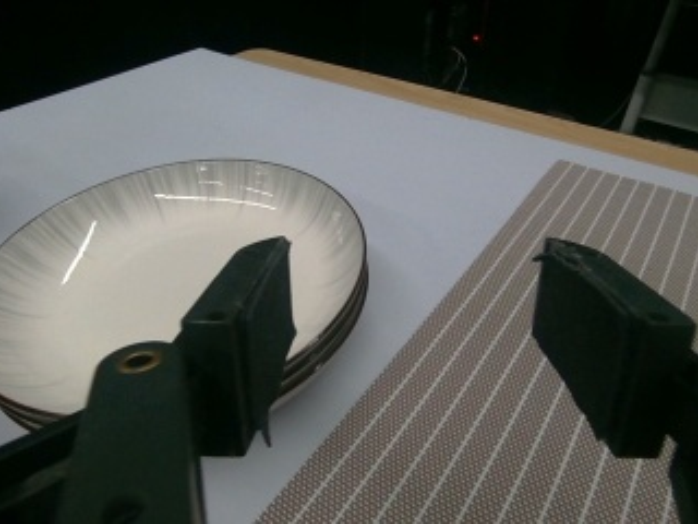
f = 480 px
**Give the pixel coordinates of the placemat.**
526,361

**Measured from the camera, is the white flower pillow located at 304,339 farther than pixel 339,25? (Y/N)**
White flower pillow not found.

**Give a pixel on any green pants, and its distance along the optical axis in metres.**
Green pants not visible.

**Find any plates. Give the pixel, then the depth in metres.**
131,271, 0.280 m

